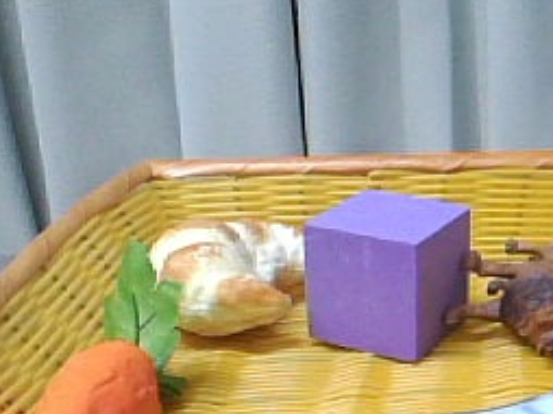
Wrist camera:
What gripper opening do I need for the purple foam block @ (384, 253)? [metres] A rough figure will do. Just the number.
0.08
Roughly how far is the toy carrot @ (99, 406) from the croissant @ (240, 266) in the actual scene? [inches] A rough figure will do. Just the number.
6
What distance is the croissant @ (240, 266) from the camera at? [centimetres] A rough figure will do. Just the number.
52
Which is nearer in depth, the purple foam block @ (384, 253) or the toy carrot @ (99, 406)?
toy carrot
